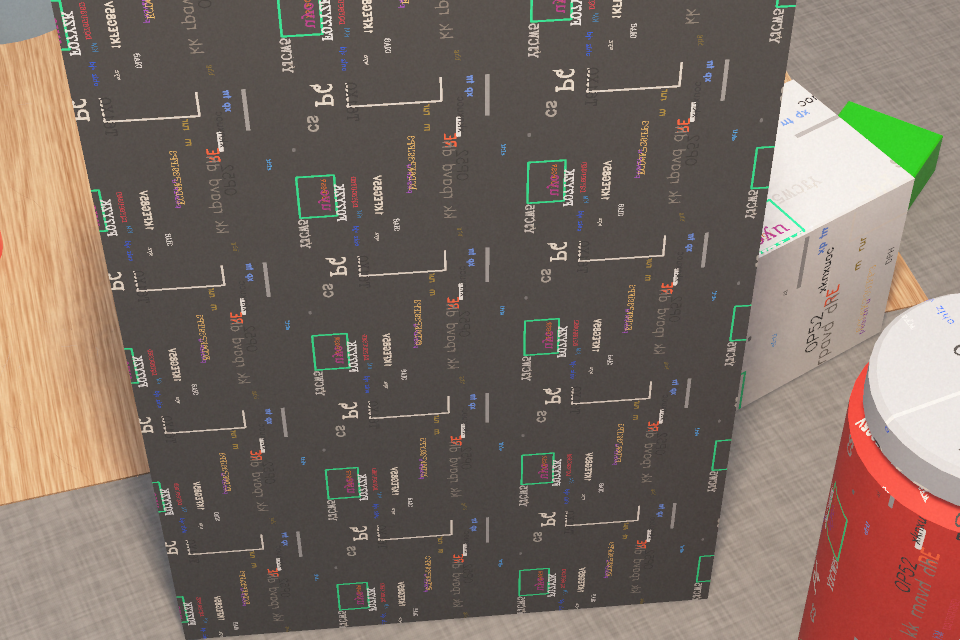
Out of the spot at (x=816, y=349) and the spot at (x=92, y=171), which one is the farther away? spot at (x=816, y=349)
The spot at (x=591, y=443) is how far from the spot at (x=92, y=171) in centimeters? 18.6
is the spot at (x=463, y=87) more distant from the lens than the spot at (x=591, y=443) No.
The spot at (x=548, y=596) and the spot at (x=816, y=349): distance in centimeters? 15.4
